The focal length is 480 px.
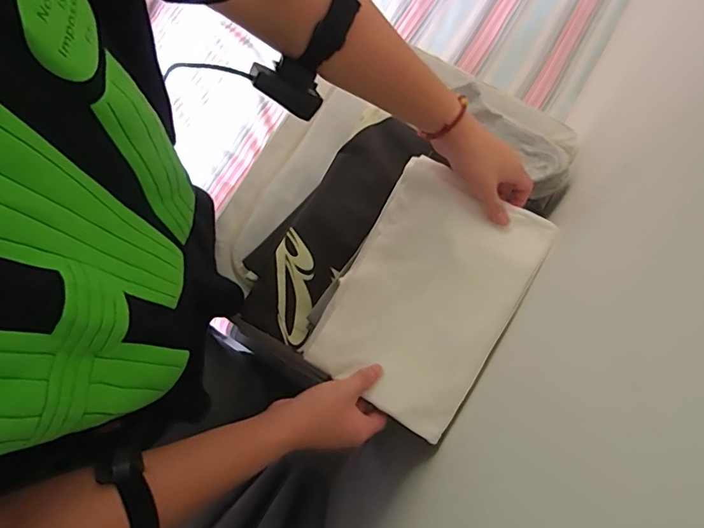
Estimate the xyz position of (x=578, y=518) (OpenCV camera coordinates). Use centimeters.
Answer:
(36.0, 40.3, 76.9)

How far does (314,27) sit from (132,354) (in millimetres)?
311

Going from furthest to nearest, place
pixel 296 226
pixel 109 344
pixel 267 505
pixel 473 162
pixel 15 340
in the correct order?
1. pixel 267 505
2. pixel 296 226
3. pixel 473 162
4. pixel 109 344
5. pixel 15 340

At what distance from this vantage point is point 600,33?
4.534 feet

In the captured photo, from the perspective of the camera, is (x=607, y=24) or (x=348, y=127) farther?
(x=607, y=24)

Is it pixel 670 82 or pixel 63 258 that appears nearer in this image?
pixel 63 258

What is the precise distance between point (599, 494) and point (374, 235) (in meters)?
0.568

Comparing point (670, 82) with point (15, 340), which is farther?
point (670, 82)

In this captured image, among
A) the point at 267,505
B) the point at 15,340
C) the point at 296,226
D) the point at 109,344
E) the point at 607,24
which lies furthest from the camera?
the point at 607,24

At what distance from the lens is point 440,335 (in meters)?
0.543

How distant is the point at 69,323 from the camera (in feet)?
0.984

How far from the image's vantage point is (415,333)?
0.548 m

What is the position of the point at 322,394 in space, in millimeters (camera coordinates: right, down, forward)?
(-31, 135, 501)

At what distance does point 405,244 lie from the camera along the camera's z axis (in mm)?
581

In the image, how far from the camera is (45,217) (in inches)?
10.97

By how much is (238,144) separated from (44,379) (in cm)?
82.8

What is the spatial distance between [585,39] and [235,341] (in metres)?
1.301

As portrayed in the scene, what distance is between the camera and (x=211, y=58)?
1116 millimetres

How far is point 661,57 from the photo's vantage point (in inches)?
55.36

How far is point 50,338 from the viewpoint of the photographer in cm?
29.1

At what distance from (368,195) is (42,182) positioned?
1.462ft

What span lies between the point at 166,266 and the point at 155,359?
0.265 feet

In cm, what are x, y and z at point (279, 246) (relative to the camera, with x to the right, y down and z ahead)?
(-9.2, -2.2, 61.9)
